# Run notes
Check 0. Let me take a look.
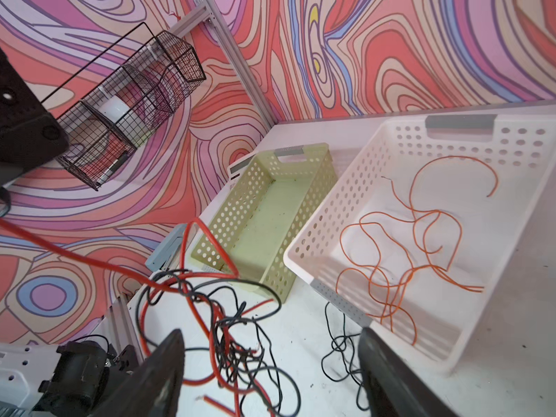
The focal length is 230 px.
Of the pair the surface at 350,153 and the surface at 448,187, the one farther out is the surface at 350,153.
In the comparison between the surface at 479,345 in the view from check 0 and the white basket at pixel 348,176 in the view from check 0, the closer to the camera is the surface at 479,345 in the view from check 0.
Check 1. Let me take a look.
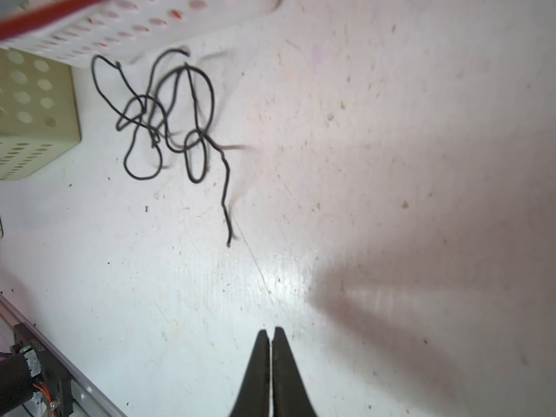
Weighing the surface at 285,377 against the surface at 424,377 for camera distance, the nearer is the surface at 285,377.
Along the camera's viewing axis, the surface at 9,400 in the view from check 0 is 29.3 cm out.
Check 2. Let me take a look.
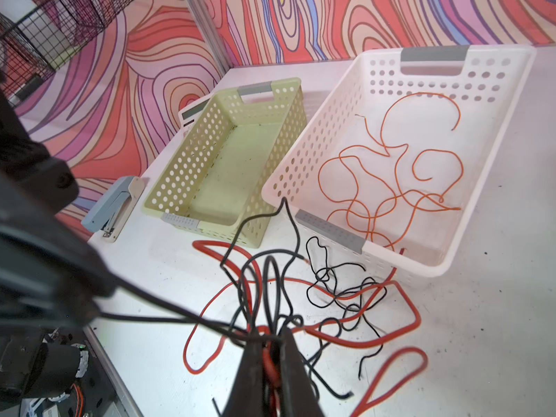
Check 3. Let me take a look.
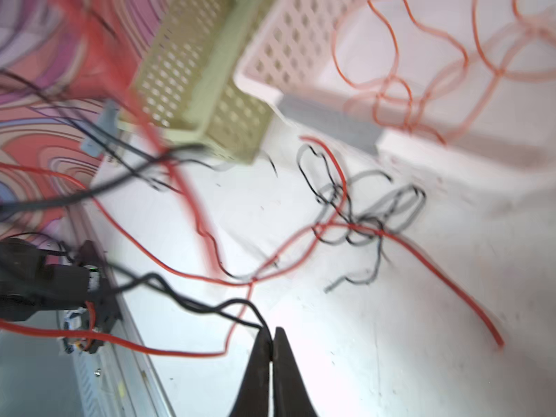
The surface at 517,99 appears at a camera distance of 16.5 cm.
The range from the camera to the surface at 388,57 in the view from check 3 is 22.2 cm.
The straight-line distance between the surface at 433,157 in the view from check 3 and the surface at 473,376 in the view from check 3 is 12.5 cm.
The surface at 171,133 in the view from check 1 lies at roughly 15.1 cm from the camera.
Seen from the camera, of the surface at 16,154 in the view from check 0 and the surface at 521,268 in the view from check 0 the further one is the surface at 521,268 in the view from check 0.
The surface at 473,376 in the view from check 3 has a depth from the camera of 14.1 cm.
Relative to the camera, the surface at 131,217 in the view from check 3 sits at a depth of 38.5 cm.
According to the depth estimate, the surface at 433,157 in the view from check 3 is 10.7 cm from the camera.
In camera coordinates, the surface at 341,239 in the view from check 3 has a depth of 20.0 cm.
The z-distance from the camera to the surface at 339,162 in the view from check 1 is 10.1 cm.
